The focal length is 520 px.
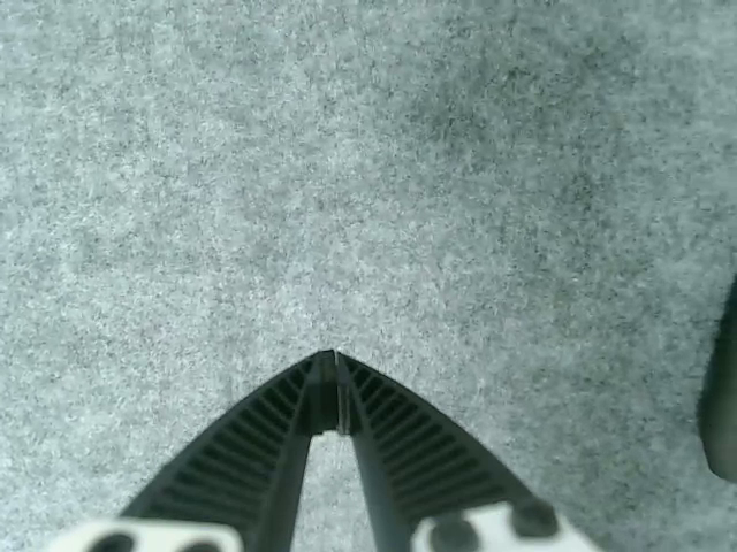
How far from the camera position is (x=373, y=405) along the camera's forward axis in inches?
4.31

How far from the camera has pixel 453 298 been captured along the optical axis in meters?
0.218

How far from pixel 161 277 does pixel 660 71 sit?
0.213m

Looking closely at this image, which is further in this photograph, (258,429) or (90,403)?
(90,403)

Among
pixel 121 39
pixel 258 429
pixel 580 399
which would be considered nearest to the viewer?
pixel 258 429

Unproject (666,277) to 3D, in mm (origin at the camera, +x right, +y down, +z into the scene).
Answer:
(123, 0, 215)

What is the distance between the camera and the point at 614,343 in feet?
0.728

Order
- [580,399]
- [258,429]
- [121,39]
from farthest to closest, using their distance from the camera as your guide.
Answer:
[580,399] > [121,39] > [258,429]

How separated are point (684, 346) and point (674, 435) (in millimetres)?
42

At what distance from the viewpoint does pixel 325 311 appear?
22.0cm

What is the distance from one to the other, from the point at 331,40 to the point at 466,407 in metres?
0.161

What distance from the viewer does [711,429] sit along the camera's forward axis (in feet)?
0.748

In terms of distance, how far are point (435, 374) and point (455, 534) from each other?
6.05 inches

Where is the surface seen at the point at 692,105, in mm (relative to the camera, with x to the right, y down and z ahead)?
(125, -66, 200)

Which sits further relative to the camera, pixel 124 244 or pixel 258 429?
pixel 124 244

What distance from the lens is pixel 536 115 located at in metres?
0.202

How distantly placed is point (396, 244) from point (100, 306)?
12.8 cm

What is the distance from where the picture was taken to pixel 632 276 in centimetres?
21.5

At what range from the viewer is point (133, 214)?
0.701 ft

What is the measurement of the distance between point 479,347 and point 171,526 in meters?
0.167

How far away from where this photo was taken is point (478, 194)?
20.9 cm

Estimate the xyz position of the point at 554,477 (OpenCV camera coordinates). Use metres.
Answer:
(0.085, 0.091, 0.237)
